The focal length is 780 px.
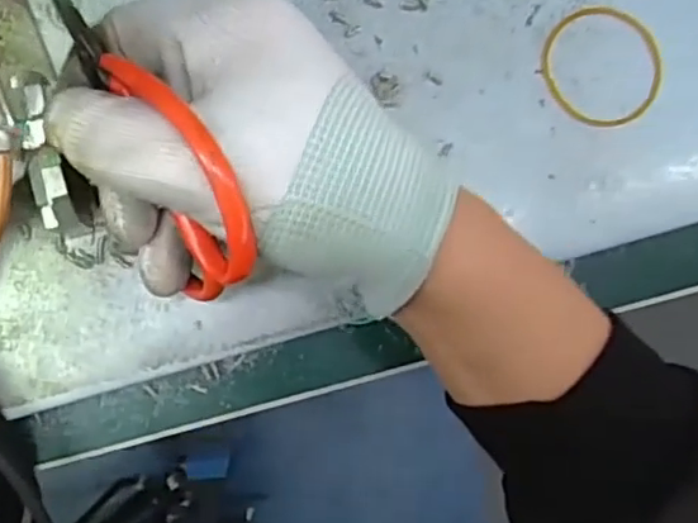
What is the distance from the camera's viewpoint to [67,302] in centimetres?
26.7

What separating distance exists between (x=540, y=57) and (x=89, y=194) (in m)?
0.18

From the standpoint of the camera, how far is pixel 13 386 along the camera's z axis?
261 mm

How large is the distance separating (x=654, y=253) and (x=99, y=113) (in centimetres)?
22.0

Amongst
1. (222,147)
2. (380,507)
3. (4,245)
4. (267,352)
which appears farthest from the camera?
(380,507)

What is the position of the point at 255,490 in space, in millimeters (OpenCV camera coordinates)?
(-62, 150, 513)

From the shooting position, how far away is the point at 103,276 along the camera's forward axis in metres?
0.27

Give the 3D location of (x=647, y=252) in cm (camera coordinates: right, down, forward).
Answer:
(11.5, -0.4, 31.5)

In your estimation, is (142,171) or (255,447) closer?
(142,171)

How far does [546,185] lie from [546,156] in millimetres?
11

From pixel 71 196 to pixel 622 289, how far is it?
214 mm

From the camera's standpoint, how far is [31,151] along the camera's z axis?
226 mm

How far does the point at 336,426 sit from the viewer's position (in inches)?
19.92

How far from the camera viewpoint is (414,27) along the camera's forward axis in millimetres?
294

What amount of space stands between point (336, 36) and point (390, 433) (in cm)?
28.2

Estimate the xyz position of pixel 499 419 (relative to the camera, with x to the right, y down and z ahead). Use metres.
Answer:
(0.047, 0.050, 0.253)

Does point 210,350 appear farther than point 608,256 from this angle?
No

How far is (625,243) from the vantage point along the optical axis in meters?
0.31

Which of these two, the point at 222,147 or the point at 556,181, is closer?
the point at 222,147

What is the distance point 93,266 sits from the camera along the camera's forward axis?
0.27 metres

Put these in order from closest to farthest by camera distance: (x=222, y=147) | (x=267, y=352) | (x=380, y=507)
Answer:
(x=222, y=147) → (x=267, y=352) → (x=380, y=507)

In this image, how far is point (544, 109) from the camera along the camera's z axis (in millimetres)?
300
